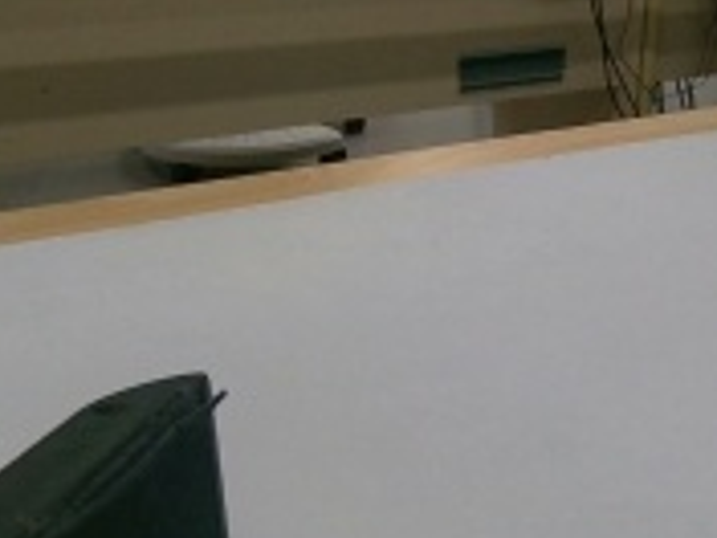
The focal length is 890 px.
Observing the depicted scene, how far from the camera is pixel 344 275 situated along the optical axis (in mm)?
351

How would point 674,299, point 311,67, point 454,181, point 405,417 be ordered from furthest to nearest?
1. point 311,67
2. point 454,181
3. point 674,299
4. point 405,417

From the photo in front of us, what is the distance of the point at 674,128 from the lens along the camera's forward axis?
532 mm

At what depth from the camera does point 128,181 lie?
186.1cm

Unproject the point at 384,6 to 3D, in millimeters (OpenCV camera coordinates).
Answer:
(51, -418, 1478)

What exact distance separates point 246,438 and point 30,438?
60mm

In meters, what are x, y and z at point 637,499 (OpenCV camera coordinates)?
(0.073, 0.060, 0.219)

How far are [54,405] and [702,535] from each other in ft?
0.630

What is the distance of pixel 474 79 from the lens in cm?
158.0

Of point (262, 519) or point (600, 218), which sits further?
point (600, 218)

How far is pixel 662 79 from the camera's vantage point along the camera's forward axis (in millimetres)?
1681

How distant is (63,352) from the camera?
312mm

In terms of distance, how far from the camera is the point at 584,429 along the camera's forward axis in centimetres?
24.9

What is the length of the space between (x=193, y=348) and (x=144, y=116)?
119.4 centimetres

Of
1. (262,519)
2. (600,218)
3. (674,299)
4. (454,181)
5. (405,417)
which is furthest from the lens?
(454,181)

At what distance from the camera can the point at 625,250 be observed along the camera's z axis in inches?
13.99

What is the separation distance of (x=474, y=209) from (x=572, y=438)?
174mm

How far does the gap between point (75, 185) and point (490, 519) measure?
5.245 ft

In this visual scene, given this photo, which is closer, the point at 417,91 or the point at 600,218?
the point at 600,218

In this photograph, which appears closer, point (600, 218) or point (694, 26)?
point (600, 218)

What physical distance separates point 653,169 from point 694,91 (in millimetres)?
1390

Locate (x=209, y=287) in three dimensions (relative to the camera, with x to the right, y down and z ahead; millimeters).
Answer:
(-53, 8, 350)

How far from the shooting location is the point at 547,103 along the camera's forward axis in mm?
1712
